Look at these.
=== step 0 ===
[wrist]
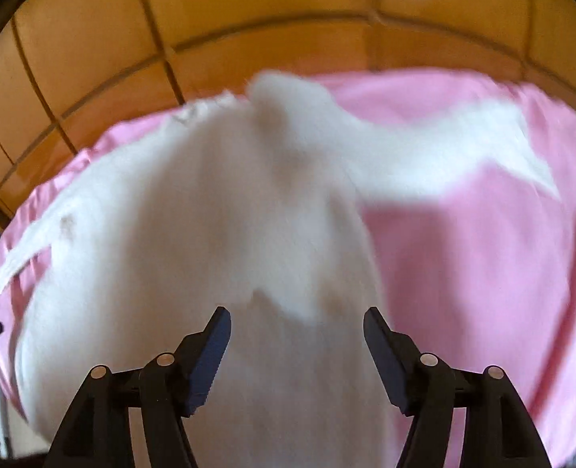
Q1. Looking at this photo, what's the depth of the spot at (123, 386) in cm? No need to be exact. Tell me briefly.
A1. 6cm or so.

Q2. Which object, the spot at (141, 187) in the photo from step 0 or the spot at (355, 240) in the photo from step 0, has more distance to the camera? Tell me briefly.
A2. The spot at (141, 187) in the photo from step 0 is further.

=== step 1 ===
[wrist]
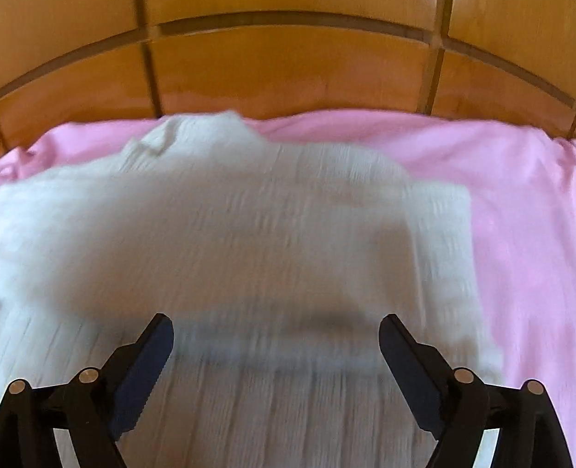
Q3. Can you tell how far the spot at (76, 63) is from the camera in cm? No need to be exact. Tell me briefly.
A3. Close to 26cm.

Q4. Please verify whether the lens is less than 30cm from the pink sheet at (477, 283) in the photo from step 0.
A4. Yep

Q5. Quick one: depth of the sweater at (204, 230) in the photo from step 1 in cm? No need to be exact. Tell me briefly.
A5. I'd say 18cm.

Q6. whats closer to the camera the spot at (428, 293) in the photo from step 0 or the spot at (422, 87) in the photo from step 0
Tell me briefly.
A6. It looks like the spot at (428, 293) in the photo from step 0 is nearer.

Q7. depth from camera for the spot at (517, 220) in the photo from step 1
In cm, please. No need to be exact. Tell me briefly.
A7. It's roughly 22cm from the lens.

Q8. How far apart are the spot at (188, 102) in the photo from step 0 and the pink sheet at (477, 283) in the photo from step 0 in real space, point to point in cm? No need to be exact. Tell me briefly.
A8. 54cm

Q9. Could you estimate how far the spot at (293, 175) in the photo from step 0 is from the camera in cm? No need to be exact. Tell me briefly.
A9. Close to 22cm.

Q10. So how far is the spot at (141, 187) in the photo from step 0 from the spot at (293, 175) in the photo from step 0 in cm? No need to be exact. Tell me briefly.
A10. My estimate is 19cm.

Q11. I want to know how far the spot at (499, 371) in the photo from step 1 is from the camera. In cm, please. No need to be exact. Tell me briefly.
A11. Its depth is about 11cm.

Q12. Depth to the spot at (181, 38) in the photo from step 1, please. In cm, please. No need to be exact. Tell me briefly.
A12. Somewhere near 27cm.

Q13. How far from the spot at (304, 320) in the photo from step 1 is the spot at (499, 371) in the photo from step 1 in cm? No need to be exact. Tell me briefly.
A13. Roughly 12cm in a straight line.

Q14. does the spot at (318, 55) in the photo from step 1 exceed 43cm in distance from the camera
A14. Nope

